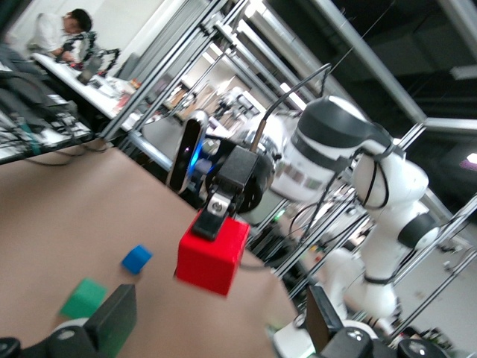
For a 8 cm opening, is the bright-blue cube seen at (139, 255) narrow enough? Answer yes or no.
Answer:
yes
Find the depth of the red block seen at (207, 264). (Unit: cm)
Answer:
31.7 cm
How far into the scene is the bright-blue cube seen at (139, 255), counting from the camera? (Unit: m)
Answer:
0.753 m
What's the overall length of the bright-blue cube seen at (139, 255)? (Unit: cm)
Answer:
6.9 cm
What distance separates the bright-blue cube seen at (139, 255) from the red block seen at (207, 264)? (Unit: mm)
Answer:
502 mm
